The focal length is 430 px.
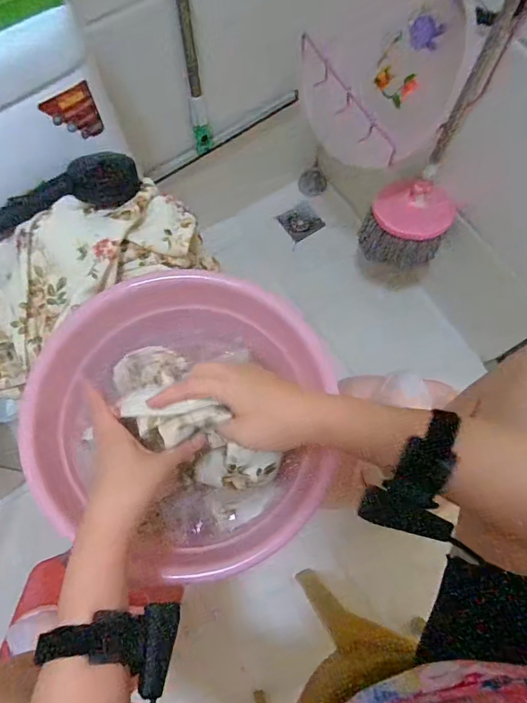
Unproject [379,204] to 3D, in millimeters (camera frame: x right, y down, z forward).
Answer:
(245, -302, 977)

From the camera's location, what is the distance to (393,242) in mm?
1012

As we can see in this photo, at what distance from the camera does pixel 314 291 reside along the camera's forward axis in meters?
1.37

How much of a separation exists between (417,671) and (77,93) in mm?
719

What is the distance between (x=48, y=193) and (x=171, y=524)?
45.6 centimetres

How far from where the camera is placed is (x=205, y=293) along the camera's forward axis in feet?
1.84

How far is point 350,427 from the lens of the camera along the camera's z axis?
36.5 cm

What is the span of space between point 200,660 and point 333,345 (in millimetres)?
953

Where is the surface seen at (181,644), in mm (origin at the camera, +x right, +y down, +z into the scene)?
(-204, 724, 968)

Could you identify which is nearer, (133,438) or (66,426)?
(133,438)

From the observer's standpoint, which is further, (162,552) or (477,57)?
(477,57)

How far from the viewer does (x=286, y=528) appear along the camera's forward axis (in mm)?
493

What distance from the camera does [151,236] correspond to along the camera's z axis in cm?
58.6

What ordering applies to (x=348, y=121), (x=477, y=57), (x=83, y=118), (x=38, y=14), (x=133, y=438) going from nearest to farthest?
(x=133, y=438) → (x=38, y=14) → (x=83, y=118) → (x=477, y=57) → (x=348, y=121)

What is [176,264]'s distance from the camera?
62.3cm

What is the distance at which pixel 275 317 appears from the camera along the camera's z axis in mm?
548

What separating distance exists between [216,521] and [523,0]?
0.81 m

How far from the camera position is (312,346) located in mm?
534

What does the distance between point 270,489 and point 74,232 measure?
40.4 cm

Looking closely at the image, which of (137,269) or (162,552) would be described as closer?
(162,552)

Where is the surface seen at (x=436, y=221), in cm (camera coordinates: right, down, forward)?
(35.0, -25.3, 93.3)

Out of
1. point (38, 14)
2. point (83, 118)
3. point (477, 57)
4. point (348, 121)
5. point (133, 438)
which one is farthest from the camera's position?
point (348, 121)

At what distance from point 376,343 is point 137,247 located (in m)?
0.88
